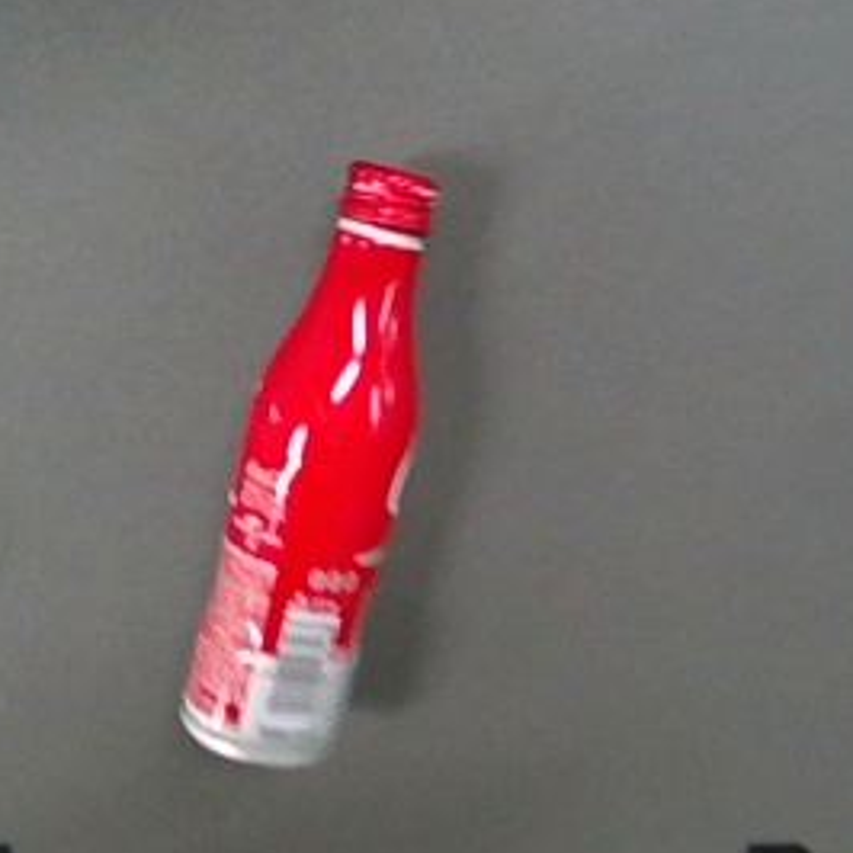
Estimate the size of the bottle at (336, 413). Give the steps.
Actual size: about 18.7 cm
Endpoints: (244, 758), (402, 170)
Size in pixels = sqrt((402 - 244)^2 + (758 - 170)^2) = 609 px
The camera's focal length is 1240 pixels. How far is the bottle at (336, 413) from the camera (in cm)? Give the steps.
Distance = focal length * actual size / size in pixels = 1240 * 18.7 / 609 = 38.1 cm
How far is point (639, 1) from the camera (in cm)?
38.6
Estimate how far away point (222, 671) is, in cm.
38.6
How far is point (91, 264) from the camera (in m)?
0.406
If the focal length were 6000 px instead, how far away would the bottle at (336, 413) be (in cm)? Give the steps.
Distance = focal length * actual size / size in pixels = 6000 * 18.7 / 609 = 184.2 cm
